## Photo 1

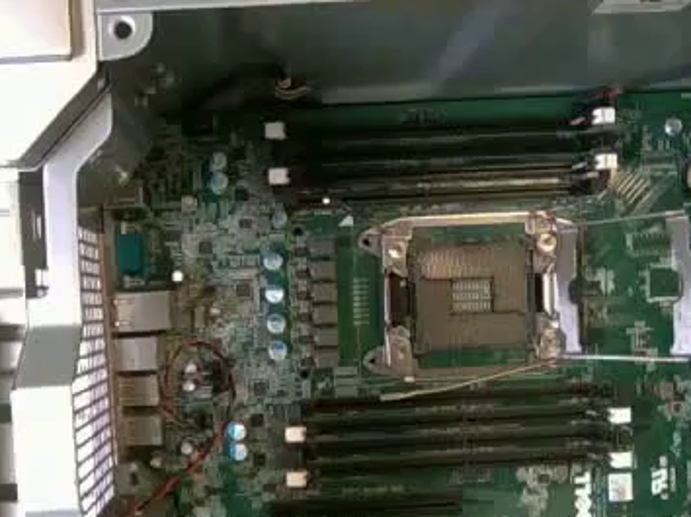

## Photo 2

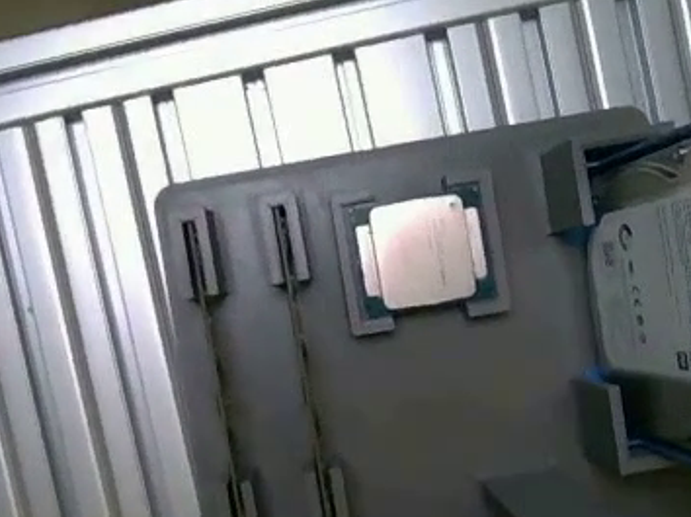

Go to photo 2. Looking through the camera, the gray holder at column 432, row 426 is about 32.2 cm away.
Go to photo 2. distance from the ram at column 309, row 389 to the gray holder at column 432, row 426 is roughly 5.4 cm
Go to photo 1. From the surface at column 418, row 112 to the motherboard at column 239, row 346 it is 13.7 cm.
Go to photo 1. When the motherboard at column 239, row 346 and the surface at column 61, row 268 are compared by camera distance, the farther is the motherboard at column 239, row 346.
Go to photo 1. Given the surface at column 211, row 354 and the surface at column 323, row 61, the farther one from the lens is the surface at column 211, row 354.
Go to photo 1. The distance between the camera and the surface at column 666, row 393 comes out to 37.2 cm.
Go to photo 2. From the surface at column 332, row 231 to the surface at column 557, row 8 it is 13.4 cm.
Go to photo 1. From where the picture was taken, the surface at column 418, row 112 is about 36.8 cm away.
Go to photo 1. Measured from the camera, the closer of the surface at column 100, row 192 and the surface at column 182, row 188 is the surface at column 100, row 192.
